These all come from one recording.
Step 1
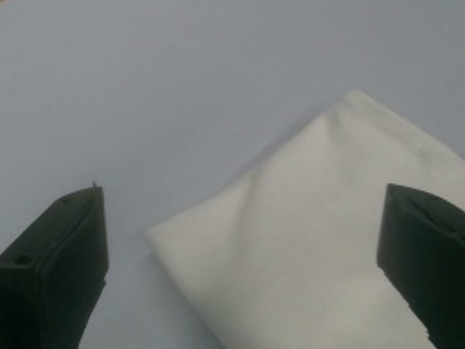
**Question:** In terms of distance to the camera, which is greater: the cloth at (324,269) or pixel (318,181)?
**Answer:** pixel (318,181)

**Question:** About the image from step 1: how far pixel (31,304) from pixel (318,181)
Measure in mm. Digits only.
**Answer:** 173

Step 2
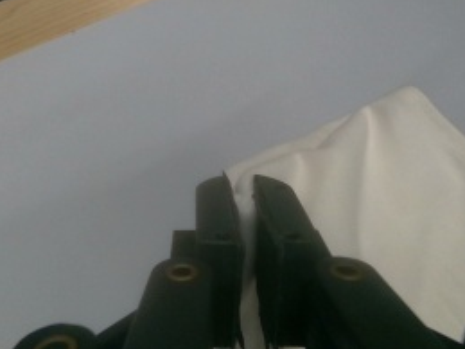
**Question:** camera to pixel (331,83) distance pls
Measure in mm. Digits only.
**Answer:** 342

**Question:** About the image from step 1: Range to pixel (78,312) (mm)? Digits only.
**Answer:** 76

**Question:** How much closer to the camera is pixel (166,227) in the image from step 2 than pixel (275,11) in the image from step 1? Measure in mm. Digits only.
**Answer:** 60

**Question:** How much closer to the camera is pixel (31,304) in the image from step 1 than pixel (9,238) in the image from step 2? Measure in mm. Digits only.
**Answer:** 167

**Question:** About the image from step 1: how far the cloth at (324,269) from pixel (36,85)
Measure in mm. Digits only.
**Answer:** 213

